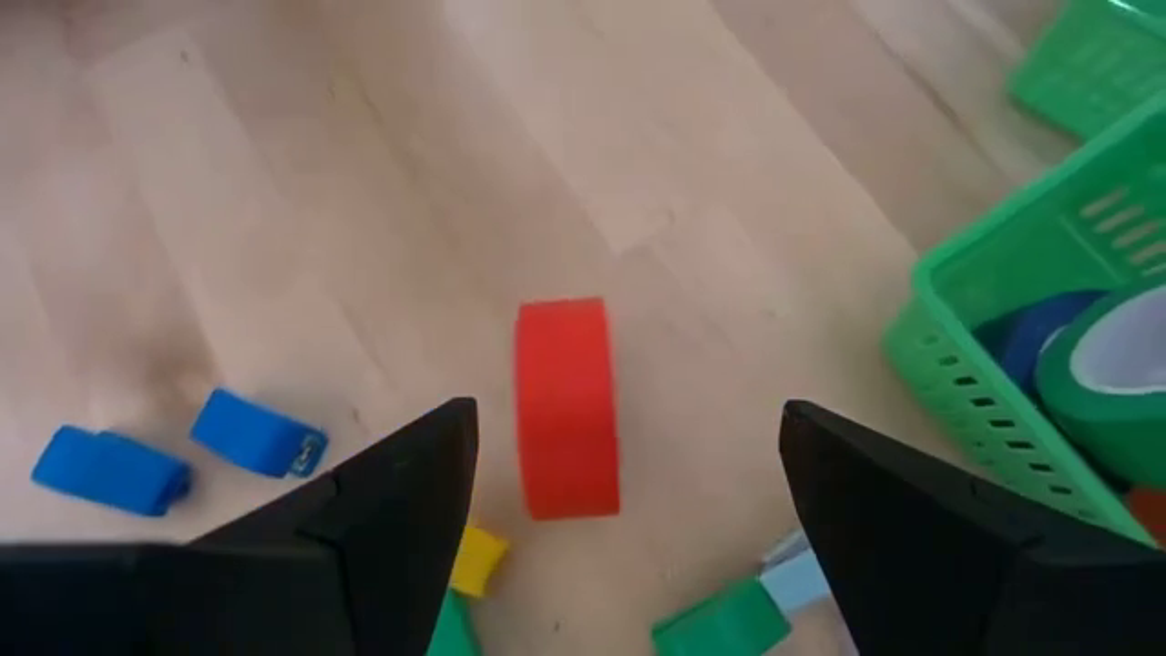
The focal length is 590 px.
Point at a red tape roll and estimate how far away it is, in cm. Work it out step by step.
Location: (563, 409)
Edge pixels: (559, 299), (571, 518)
Apparent span = √((571 − 559)² + (518 − 299)²) = 219 px
Real span ≈ 5.8 cm
Distance = focal length × real span ÷ apparent span = 590 × 5.8 ÷ 219 = 15.6 cm
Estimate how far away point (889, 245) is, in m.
0.215
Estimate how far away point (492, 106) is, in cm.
23.3
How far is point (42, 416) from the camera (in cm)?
20.5
